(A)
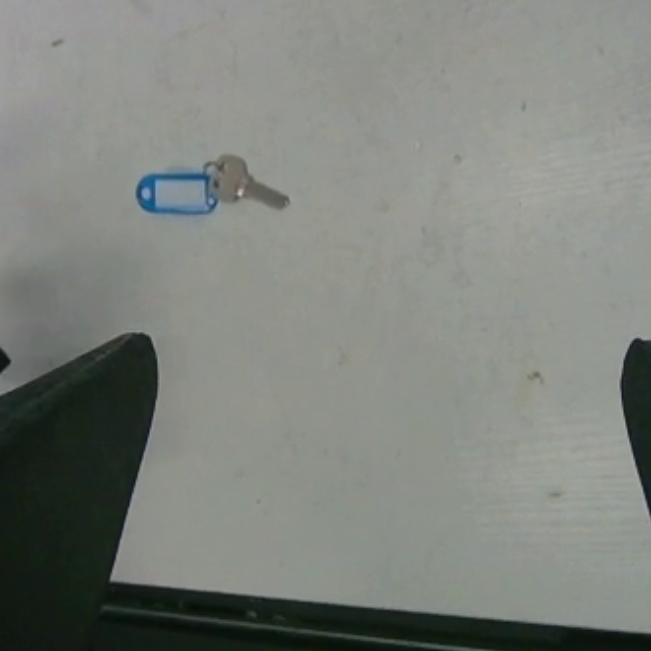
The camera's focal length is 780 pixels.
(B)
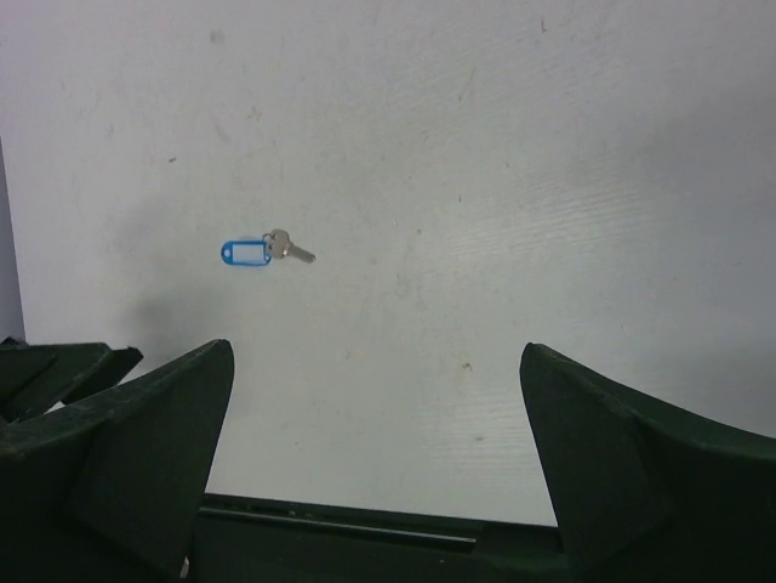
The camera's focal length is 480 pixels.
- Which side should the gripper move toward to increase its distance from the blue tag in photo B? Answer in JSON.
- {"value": "right"}
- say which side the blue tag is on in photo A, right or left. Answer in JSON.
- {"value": "left"}
